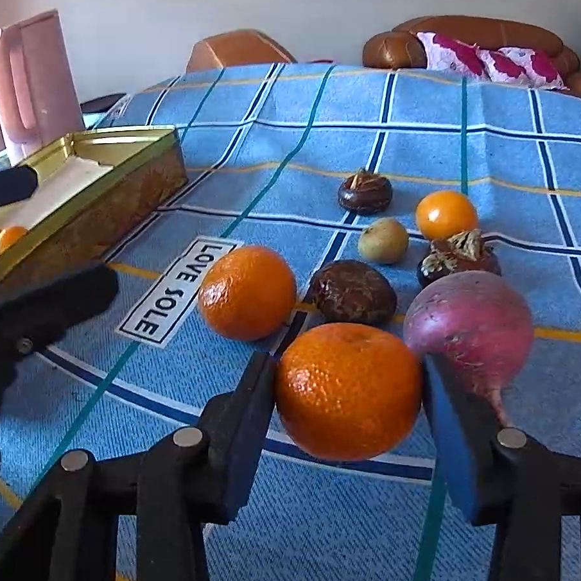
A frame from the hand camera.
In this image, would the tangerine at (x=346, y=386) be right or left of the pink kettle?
right

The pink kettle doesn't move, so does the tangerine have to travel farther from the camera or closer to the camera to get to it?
farther

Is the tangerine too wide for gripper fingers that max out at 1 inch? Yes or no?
yes

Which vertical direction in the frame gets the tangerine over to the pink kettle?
up

